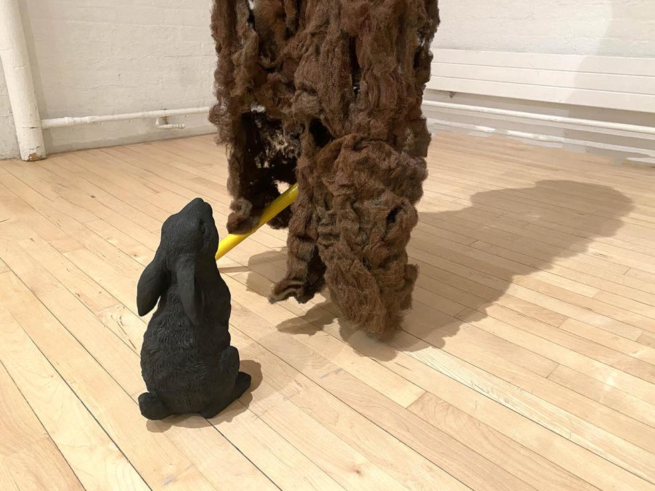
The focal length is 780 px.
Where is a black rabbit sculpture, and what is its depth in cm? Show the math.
Location: (186, 322)
Edge pixels: (186, 206), (188, 412)
Size in the image = √((188 - 186)² + (412 - 206)²) = 206 px
Physical size ≈ 27.9 cm
Depth = focal length × physical size / size in the image = 780 × 27.9 / 206 = 105.6 cm
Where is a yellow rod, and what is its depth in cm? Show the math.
Location: (263, 220)
Edge pixels: (216, 255), (297, 189)
Size in the image = √((297 - 216)² + (255 - 189)²) = 104 px
Physical size ≈ 18.7 cm
Depth = focal length × physical size / size in the image = 780 × 18.7 / 104 = 140.2 cm
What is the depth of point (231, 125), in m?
1.320
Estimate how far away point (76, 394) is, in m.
1.128
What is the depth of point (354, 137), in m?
1.156
